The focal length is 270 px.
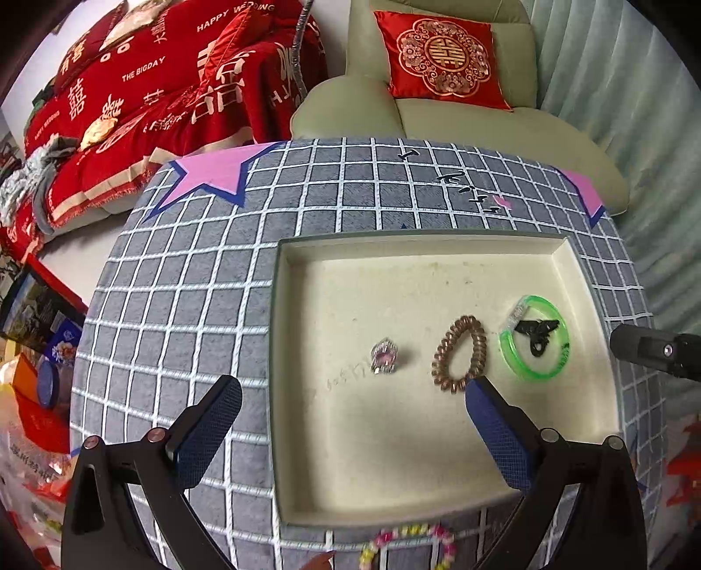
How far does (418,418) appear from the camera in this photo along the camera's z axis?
17.8 cm

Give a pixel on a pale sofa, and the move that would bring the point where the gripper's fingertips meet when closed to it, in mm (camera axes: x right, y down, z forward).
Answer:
(438, 119), offset (223, -509, 439)

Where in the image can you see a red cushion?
(443, 57)

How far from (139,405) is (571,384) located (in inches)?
15.74

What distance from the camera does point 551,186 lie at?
1.005 feet

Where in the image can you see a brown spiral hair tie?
(460, 353)

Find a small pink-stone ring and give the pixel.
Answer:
[384, 358]

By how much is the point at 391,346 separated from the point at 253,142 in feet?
2.45

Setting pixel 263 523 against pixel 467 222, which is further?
pixel 467 222

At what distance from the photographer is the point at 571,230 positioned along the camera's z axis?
268 millimetres

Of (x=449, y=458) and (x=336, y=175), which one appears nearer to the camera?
(x=449, y=458)

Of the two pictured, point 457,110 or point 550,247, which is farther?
point 457,110

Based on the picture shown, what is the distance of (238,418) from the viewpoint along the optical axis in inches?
7.04

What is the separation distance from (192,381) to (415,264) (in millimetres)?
220

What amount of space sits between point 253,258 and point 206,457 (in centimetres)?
20.1

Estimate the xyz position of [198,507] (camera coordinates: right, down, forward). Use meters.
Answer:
(-0.125, 0.167, 0.142)

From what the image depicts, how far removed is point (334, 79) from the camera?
22.16 inches

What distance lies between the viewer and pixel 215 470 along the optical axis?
159 millimetres

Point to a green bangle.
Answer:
(505, 351)

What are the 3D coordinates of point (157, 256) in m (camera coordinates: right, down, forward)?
(-0.224, -0.049, 0.247)

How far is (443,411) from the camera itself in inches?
7.06

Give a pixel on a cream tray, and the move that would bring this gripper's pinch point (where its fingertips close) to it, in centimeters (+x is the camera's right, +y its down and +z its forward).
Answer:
(394, 447), offset (2.9, 6.9, 3.9)

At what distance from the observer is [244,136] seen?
0.63 metres
